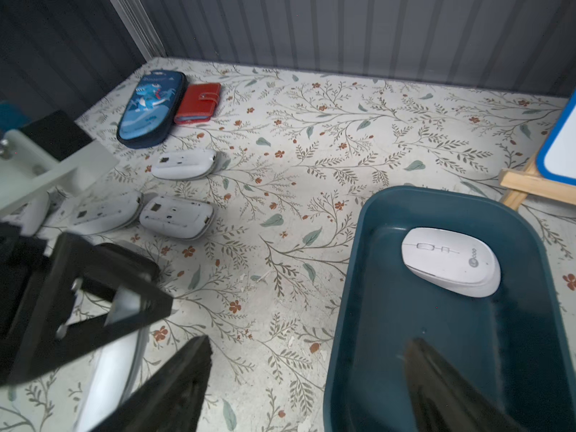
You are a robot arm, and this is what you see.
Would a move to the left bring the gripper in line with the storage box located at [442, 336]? nope
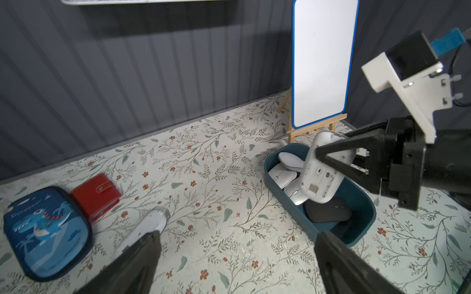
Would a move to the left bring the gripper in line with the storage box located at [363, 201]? nope
